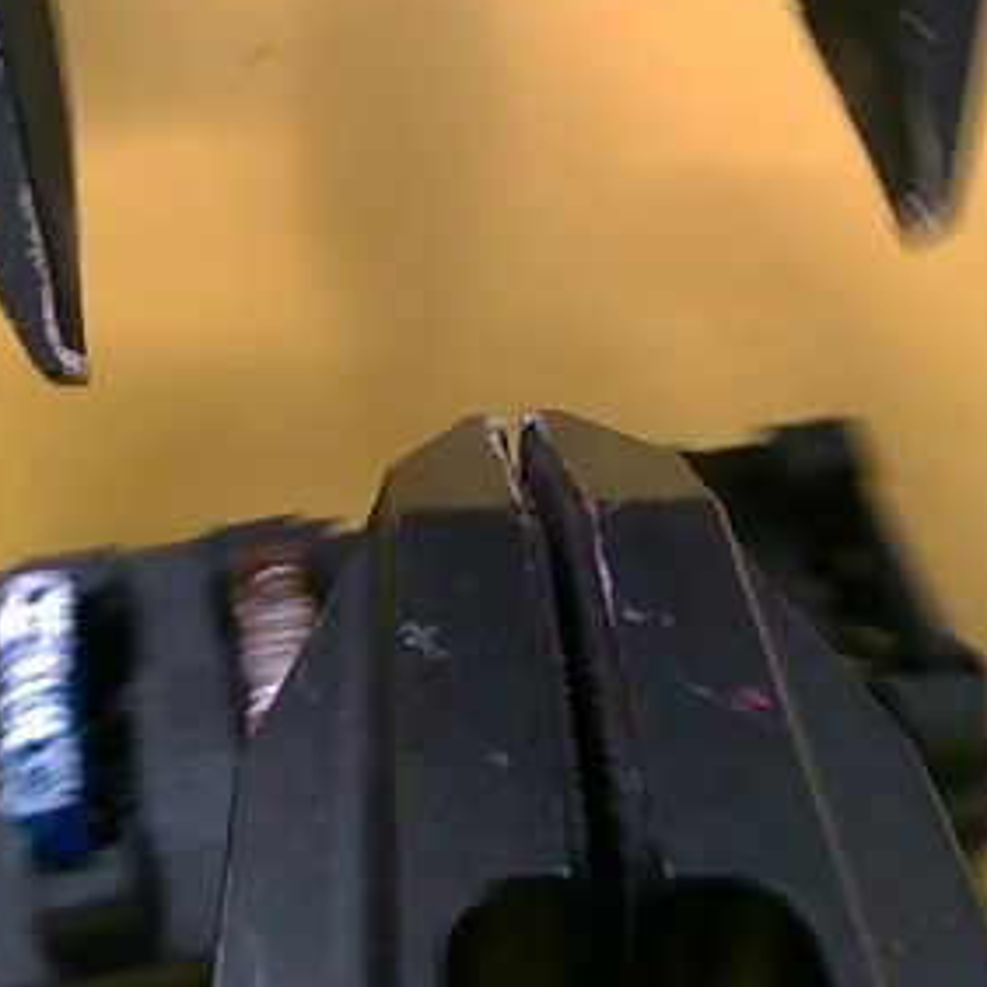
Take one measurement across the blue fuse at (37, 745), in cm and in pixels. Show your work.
Physical size ~ 2.4 cm
Edges: (28, 576), (44, 862)
Apparent size = sqrt((44 - 28)**2 + (862 - 576)**2) = 286 px
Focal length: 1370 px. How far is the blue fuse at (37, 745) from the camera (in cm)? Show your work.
Distance = focal length * physical size / apparent size = 1370 * 2.4 / 286 = 11.5 cm
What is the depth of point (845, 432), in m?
0.130
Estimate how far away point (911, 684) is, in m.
0.114
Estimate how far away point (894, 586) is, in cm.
12.1
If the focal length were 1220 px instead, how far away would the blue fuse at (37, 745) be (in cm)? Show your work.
Distance = focal length * physical size / apparent size = 1220 * 2.4 / 286 = 10.2 cm
